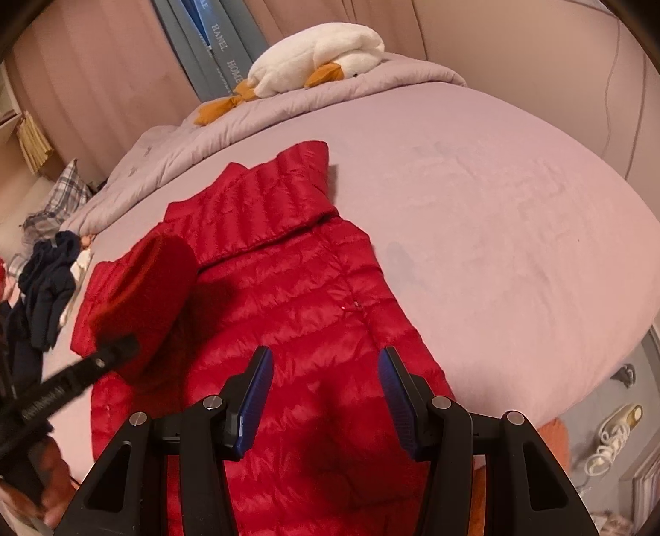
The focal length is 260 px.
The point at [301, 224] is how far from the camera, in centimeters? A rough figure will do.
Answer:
The point at [301, 224] sits about 26 cm away.
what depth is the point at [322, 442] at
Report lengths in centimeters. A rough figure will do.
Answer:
About 14 cm from the camera.
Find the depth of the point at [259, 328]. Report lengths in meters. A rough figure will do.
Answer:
Roughly 0.21 m from the viewpoint.
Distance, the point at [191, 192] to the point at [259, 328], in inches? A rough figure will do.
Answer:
approx 19 in
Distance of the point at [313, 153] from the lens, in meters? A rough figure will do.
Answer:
It's 0.33 m away.
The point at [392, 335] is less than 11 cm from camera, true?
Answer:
no
